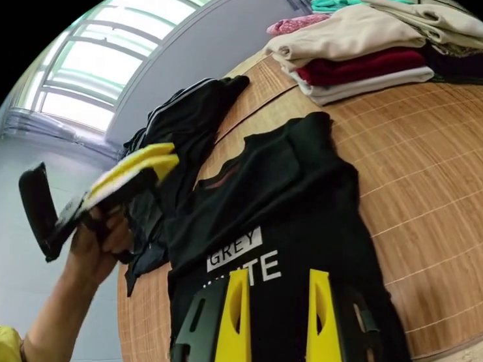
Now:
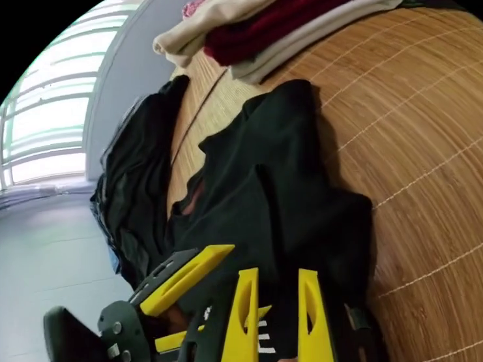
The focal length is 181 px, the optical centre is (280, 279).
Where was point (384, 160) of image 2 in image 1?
[395, 163]
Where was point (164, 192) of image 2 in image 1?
[200, 163]
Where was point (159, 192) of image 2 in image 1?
[197, 161]
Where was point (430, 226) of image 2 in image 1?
[418, 195]
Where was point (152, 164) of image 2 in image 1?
[199, 136]
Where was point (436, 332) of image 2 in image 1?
[427, 250]
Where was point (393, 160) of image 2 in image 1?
[400, 164]
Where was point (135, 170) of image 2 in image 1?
[182, 135]
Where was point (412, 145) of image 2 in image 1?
[411, 159]
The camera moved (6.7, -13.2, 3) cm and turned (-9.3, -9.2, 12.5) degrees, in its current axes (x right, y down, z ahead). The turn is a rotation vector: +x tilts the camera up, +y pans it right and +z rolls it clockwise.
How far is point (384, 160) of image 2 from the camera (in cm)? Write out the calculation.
In image 1: (395, 163)
Lens distortion: too large to triangulate
Depth ~ 10.3 cm
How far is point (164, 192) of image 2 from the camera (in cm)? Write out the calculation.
In image 1: (200, 163)
Lens distortion: too large to triangulate
Depth ~ 39.9 cm
